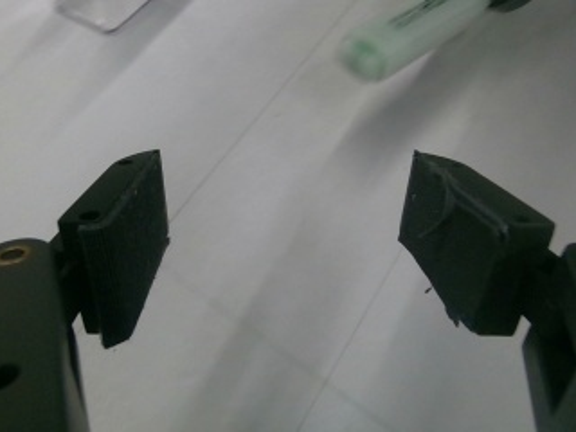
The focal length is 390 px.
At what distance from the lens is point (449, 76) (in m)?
0.207

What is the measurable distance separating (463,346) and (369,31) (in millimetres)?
126

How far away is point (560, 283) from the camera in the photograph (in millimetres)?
73

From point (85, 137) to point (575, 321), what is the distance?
21.1 centimetres

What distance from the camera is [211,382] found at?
0.147m

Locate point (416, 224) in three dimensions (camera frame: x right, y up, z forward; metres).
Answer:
(0.034, -0.002, 0.108)

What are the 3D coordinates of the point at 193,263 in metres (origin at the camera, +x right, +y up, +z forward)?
(-0.042, -0.021, 0.168)

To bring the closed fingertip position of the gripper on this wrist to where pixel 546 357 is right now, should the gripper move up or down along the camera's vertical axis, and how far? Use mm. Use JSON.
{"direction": "down", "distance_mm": 29}

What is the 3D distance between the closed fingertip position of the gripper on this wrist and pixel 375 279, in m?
0.074

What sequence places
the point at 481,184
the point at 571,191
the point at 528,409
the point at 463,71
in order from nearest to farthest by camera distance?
the point at 481,184 < the point at 528,409 < the point at 571,191 < the point at 463,71

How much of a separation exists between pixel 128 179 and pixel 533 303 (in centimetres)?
8.9

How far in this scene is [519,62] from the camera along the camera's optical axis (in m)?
0.210

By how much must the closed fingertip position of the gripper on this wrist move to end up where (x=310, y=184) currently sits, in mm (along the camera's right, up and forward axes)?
(13, 10, 76)

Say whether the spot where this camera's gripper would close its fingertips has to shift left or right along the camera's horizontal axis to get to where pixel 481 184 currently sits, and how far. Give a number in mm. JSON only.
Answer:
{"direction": "right", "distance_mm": 47}

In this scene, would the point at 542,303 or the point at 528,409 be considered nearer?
the point at 542,303

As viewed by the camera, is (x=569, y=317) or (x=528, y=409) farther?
(x=528, y=409)

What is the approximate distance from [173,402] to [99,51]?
0.655ft

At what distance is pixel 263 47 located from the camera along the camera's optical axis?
0.221 metres

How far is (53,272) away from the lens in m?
0.067

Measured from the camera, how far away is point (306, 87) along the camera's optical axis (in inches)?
8.19

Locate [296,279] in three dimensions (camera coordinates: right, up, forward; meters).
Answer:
(0.003, -0.027, 0.164)

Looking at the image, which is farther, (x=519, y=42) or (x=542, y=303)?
(x=519, y=42)

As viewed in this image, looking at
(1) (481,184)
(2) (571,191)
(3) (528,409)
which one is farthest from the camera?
(2) (571,191)

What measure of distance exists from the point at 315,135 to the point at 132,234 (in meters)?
0.128

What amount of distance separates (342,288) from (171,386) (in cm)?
7.7

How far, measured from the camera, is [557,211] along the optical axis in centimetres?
17.3

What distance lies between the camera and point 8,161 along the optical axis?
193 mm
